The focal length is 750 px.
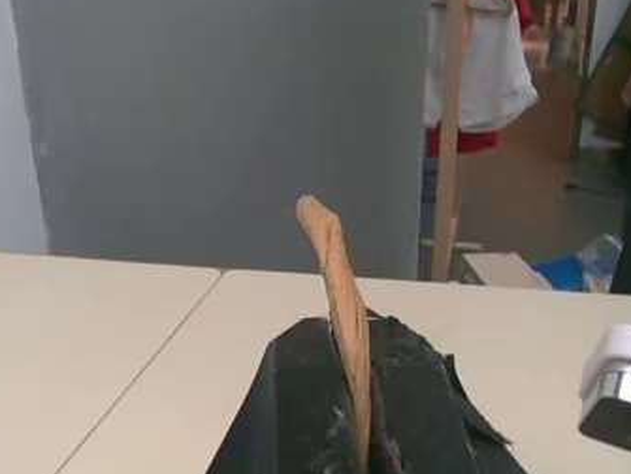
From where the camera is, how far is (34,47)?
885 mm

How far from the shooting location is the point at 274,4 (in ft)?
2.889

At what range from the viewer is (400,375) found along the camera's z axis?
0.241ft

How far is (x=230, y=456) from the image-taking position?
67 mm

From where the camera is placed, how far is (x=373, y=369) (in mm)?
75

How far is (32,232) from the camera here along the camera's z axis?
93.7cm

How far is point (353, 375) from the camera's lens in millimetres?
72

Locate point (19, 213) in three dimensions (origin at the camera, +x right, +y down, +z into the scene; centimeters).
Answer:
(-36.8, -2.9, 91.2)

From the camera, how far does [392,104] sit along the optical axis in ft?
3.109

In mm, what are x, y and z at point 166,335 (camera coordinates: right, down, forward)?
(-110, 73, 542)

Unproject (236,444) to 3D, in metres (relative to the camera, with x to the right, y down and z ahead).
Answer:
(-0.007, 0.019, 0.068)

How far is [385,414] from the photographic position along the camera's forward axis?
68 millimetres
